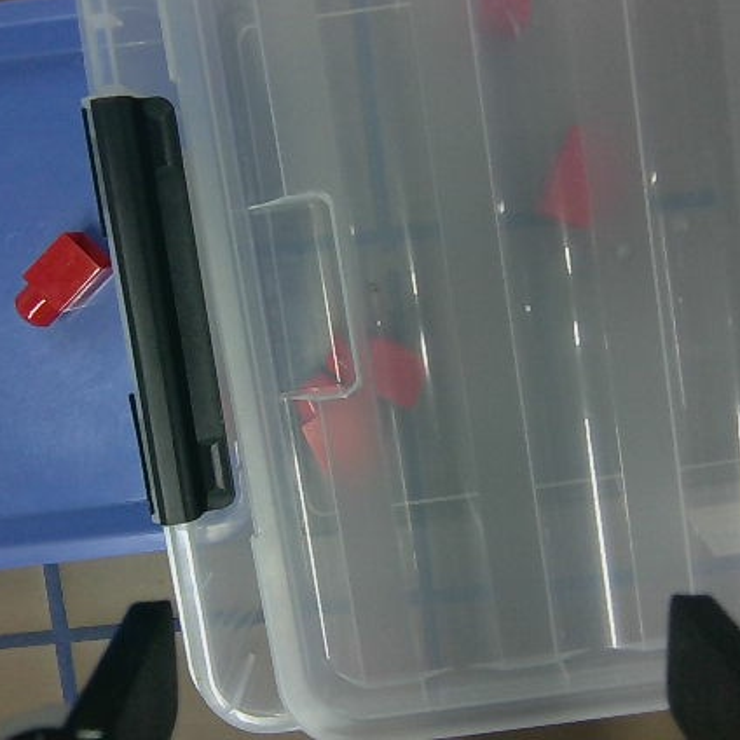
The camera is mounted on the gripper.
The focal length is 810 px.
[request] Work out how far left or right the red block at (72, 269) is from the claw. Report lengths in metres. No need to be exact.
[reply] left by 0.18 m
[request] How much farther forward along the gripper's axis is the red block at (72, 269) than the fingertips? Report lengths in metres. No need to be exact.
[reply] 0.31 m
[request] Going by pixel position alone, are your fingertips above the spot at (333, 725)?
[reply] yes
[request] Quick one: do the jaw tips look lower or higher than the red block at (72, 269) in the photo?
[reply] lower
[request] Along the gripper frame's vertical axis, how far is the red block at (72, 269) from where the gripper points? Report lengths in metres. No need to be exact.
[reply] up by 0.05 m
